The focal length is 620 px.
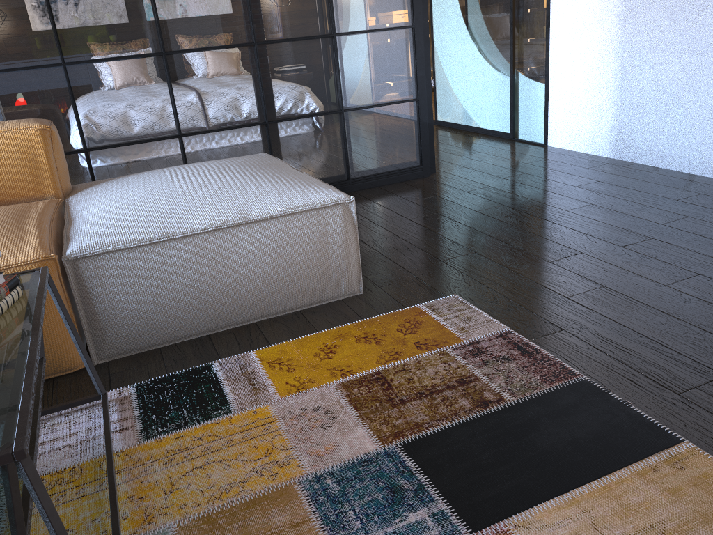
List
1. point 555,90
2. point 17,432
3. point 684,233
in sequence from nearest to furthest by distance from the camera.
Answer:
point 17,432, point 684,233, point 555,90

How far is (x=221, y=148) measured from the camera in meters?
3.07

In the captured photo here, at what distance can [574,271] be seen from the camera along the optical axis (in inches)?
83.4

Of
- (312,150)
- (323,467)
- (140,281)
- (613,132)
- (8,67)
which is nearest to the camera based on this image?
(323,467)

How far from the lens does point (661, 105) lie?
3168 mm

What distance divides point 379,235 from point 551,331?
3.56 ft

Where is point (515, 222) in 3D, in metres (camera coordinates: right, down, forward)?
(0.69, -0.21, 2.66)

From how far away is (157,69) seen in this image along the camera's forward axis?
2.84 m

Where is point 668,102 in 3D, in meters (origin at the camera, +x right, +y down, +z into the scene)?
(1.58, -0.86, 3.13)

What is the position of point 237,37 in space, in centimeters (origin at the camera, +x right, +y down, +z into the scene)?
(-57, -111, 294)

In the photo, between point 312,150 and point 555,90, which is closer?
point 312,150

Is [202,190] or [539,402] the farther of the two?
[202,190]

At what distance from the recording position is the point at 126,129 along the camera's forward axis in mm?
2868

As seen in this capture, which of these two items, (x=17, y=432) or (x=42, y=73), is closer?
(x=17, y=432)

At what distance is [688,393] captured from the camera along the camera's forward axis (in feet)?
4.64

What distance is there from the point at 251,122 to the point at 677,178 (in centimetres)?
213

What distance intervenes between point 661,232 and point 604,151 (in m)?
1.36

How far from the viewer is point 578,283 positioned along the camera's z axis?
79.7 inches

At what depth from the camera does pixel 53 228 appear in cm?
200

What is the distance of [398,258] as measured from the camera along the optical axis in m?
2.40

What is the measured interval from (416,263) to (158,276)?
0.96m

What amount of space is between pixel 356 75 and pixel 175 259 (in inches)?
71.6

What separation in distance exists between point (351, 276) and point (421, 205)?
1.08m
